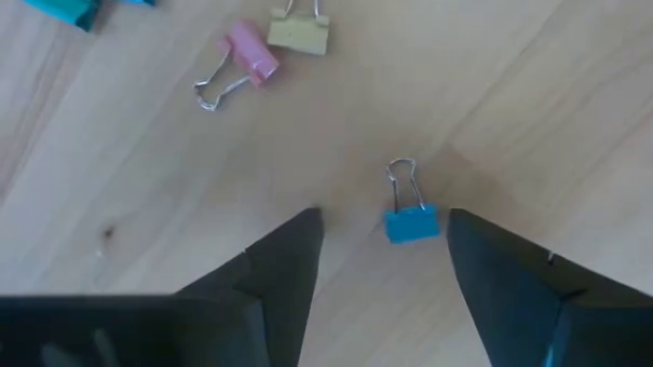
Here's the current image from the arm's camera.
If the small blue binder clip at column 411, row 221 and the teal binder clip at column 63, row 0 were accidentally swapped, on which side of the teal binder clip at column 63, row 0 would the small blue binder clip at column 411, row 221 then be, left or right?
Left.
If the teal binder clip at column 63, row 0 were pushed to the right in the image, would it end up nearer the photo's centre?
Yes.
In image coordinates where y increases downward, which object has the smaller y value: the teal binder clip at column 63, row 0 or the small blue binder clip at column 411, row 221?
The teal binder clip.
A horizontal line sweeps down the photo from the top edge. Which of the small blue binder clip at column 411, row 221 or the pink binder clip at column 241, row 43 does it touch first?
The pink binder clip.
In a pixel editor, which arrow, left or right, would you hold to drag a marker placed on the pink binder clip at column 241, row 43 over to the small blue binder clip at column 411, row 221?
Right.
